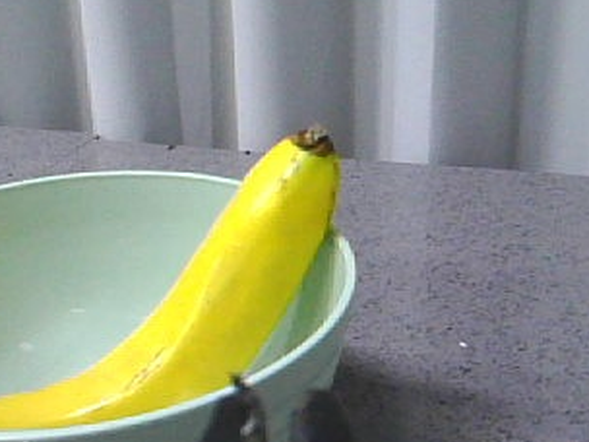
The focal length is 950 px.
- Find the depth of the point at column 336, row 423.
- 10.4 cm
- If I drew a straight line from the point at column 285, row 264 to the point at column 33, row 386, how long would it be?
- 13.2 cm
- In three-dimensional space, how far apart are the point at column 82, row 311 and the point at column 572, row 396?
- 22.3 cm
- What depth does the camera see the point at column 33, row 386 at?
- 40.6 cm
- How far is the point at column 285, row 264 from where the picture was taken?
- 35.5 cm
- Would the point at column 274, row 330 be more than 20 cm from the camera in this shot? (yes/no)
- Yes
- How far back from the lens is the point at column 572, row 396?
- 43.3 cm
